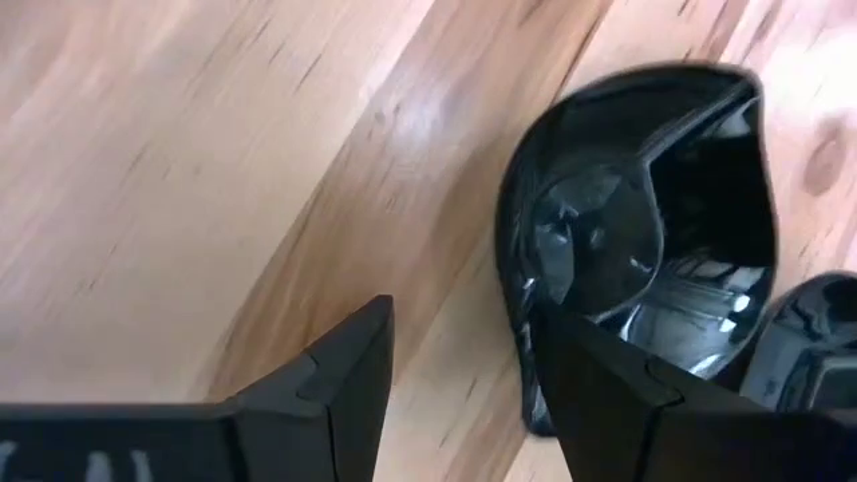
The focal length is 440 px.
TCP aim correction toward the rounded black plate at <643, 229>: right by 4.0 cm / up by 2.4 cm
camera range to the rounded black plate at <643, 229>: 10.2 cm
